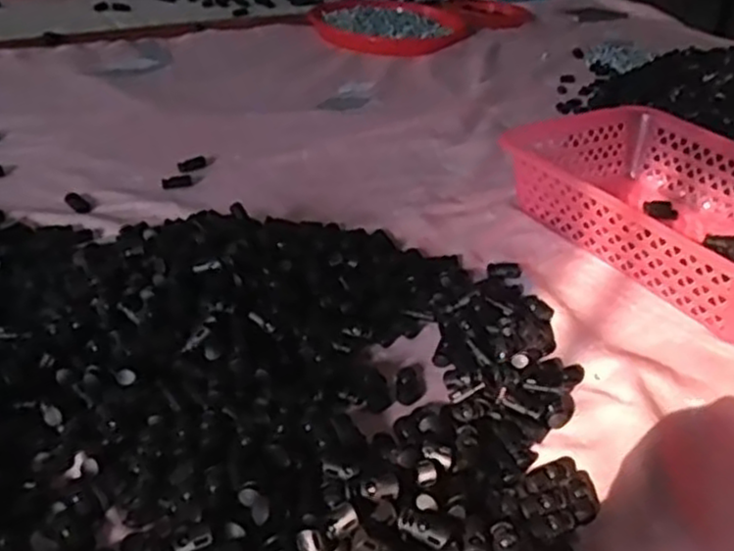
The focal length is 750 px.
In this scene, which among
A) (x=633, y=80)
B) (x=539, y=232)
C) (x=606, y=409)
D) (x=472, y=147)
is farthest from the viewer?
(x=633, y=80)

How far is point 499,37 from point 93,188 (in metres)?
0.72

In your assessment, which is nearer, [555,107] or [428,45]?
[555,107]

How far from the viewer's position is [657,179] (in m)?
0.74

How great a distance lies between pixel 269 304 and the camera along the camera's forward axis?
1.662ft

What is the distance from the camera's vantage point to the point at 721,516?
407 millimetres

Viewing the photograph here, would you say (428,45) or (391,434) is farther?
(428,45)

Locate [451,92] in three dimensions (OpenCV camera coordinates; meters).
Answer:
(0.109, -0.236, 0.955)

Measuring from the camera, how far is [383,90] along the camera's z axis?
95.4 centimetres

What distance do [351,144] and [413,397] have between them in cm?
39.3

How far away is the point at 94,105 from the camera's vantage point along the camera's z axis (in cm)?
86.4

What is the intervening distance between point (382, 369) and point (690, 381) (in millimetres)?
212

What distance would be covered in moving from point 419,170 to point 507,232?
0.14 meters

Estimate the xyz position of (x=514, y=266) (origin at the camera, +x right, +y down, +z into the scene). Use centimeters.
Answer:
(12.2, -0.8, 60.7)

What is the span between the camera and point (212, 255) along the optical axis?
1.671 ft

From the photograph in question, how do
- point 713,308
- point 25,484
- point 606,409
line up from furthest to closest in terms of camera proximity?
1. point 713,308
2. point 606,409
3. point 25,484

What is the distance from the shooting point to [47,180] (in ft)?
2.35

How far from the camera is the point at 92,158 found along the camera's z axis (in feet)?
2.50

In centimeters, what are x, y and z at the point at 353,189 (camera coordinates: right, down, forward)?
(-1.3, -8.3, 72.7)

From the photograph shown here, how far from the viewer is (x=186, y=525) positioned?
14.63 inches

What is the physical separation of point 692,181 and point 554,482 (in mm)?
419

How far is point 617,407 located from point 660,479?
0.06 metres
